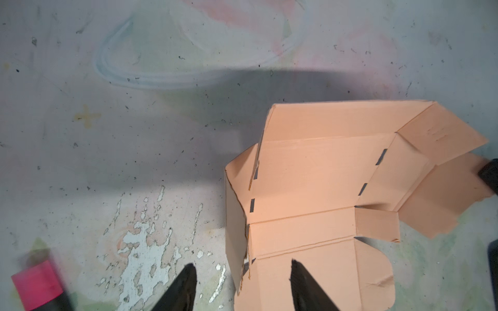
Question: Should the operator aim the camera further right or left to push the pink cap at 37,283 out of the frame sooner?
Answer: right

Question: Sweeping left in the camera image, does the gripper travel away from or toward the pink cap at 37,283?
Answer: toward

